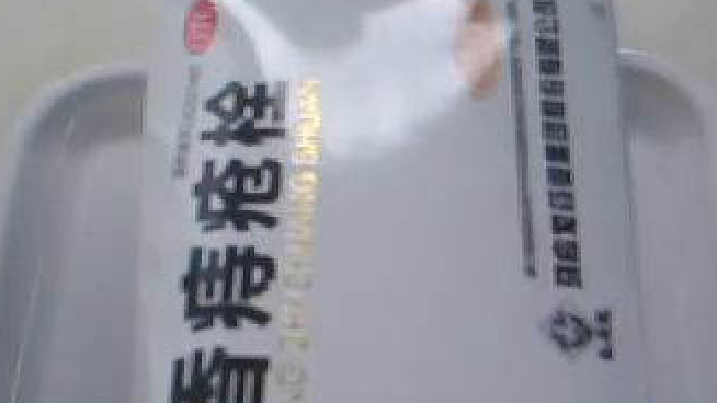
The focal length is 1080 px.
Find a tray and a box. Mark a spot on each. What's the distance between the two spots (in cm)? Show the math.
Tray: pixel (44, 259), depth ≈ 28.4 cm
Box: pixel (393, 390), depth ≈ 10.1 cm
Offset in the image plane ≈ 9.1 cm
Depth offset = 28.4 - 10.1 = 18.3 cm
Total distance = sqrt(offset in the image plane^2 + depth offset^2) = sqrt(9.1^2 + 18.3^2) = 20.4 cm
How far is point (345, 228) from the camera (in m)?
0.107
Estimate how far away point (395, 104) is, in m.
0.114
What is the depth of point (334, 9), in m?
0.119
